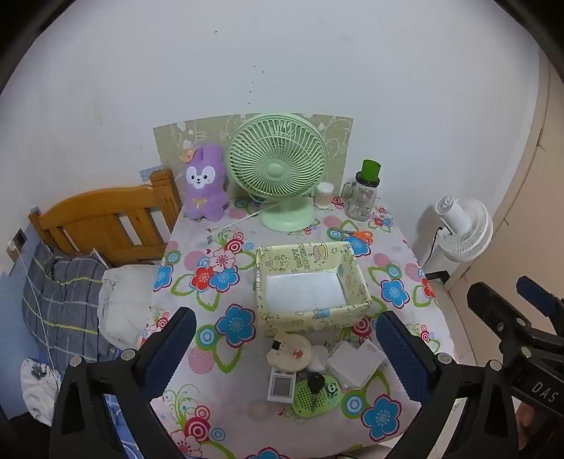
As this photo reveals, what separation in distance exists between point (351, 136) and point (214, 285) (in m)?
0.580

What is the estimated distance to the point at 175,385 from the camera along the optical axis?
1.034ft

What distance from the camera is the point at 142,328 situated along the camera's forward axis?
46.0 centimetres

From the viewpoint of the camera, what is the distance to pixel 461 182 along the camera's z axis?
72.2 centimetres

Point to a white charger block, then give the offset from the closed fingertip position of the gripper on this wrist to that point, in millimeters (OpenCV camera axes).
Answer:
(358,362), offset (126, 162, 188)

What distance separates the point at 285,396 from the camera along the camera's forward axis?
0.300 meters

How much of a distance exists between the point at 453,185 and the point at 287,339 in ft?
3.143

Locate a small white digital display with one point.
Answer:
[281, 385]

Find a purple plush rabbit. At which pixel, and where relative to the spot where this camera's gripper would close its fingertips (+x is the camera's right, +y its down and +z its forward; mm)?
(204, 184), offset (-225, -211, 431)

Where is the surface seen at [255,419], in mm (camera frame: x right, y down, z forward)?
(-51, 303, 288)

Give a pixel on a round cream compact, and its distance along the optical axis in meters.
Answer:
(289, 353), 0.351 meters

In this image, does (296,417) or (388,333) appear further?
(296,417)

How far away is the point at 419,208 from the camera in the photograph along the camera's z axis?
32.46 inches

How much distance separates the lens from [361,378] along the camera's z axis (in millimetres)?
297

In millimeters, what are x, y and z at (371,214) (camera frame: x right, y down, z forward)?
(290, -108, 679)

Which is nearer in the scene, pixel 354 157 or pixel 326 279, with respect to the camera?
pixel 326 279

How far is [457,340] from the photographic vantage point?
101.8cm

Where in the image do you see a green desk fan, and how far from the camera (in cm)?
(278, 165), 41.4 cm

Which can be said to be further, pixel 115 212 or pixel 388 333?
pixel 115 212

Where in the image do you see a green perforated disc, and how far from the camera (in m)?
(317, 395), 0.316 m

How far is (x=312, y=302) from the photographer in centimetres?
45.1

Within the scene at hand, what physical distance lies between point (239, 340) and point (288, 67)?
2.171 feet

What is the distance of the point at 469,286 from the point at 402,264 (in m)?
1.097
